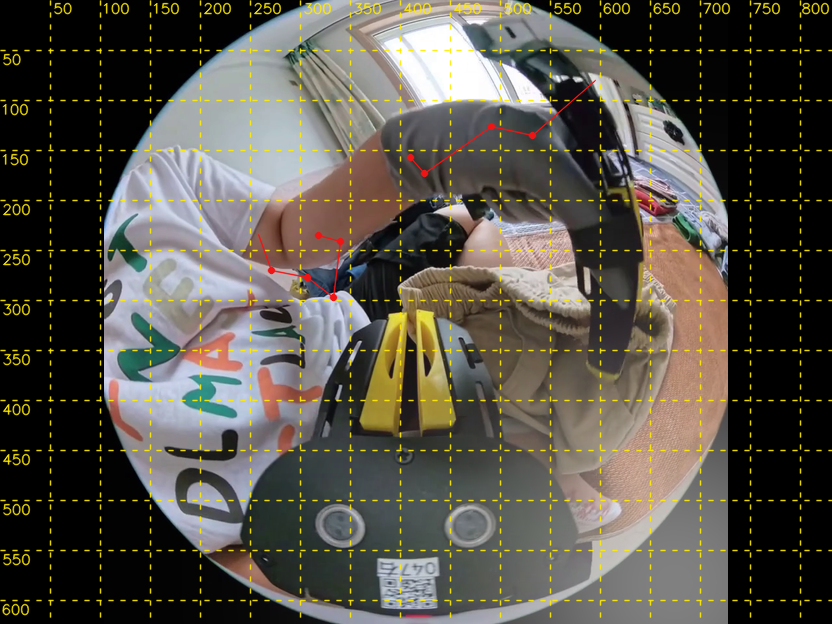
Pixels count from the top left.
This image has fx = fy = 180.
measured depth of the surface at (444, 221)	27cm.
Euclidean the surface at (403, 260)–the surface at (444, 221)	10cm.
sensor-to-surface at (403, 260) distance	26cm.
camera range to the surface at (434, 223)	28cm.
